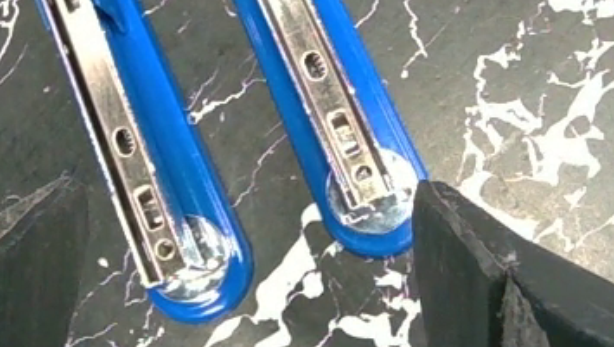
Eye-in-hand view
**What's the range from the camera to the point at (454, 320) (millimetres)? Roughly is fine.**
119 millimeters

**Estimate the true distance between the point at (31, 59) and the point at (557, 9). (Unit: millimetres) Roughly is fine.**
189 millimeters

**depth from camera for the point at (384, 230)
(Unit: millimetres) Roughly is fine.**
241 millimeters

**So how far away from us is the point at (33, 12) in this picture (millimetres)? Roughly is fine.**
278 millimeters

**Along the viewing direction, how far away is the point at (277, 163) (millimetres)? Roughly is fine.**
257 millimeters

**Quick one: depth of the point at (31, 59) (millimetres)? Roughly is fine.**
276 millimeters

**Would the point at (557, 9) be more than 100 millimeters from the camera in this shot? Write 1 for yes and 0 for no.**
1

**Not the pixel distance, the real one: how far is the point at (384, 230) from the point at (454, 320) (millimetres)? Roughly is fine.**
122 millimeters

